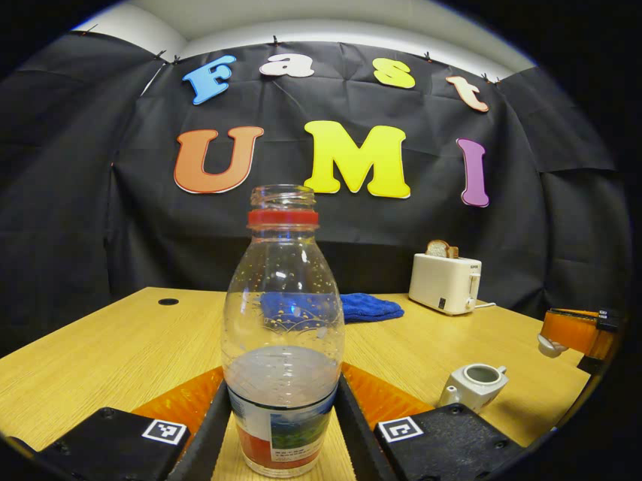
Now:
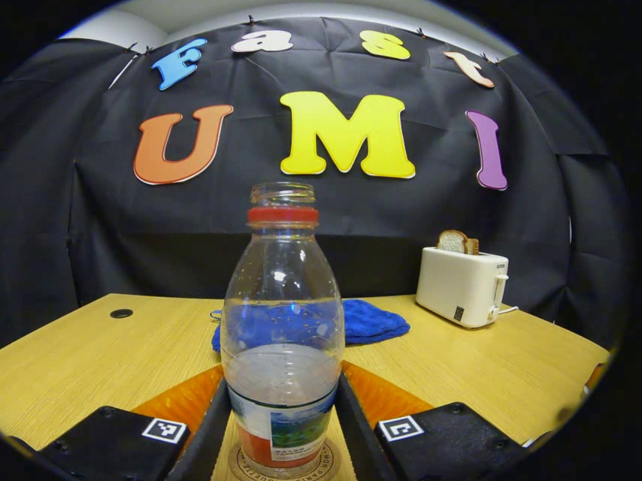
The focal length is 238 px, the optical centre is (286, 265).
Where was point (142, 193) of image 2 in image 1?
[182, 199]
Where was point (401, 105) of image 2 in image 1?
[402, 135]
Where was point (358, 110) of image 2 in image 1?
[368, 140]
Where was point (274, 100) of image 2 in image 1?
[298, 126]
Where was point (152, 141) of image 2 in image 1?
[190, 154]
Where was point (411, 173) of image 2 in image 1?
[407, 194]
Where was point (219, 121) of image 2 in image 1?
[252, 141]
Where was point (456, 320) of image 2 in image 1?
[440, 309]
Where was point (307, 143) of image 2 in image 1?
[326, 167]
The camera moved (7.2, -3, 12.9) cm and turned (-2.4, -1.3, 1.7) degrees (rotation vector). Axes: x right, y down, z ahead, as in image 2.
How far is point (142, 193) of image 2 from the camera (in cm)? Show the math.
Match in image 1: (182, 199)
Lens distortion: too large to triangulate
Depth by eye: about 51.0 cm
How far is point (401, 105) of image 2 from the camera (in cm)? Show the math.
Match in image 1: (402, 135)
Lens distortion: too large to triangulate
Depth by eye: about 46.6 cm
